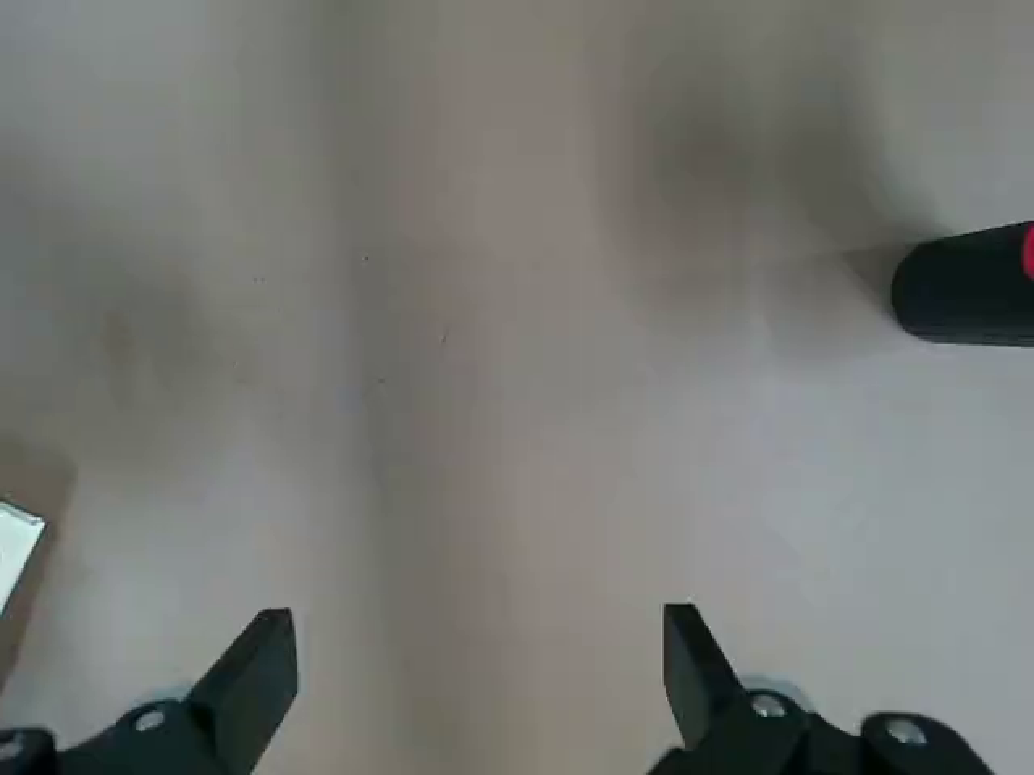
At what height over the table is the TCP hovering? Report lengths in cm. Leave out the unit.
42.4
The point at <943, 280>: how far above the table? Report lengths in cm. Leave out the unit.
8.0
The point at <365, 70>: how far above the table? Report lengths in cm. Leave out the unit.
0.0
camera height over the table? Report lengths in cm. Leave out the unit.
57.2
